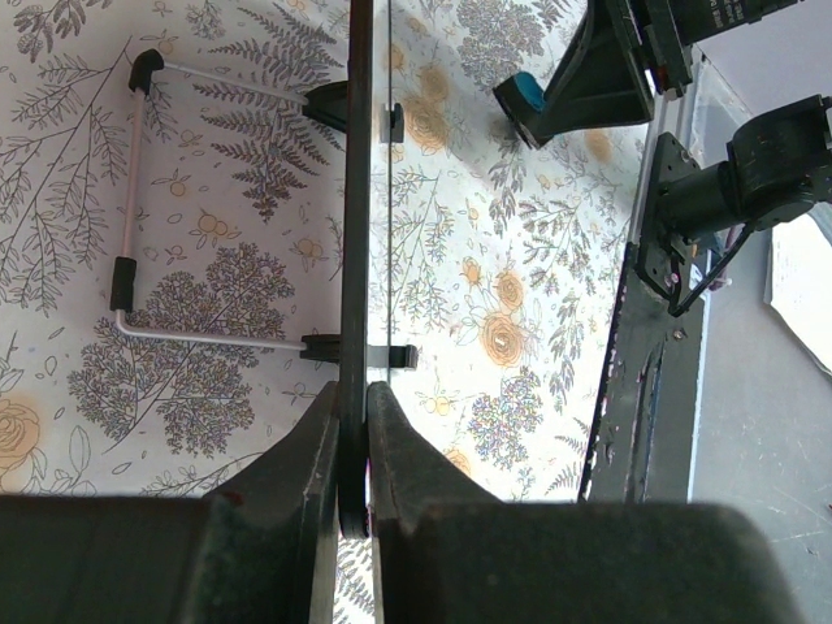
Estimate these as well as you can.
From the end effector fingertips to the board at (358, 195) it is 5.4 centimetres.
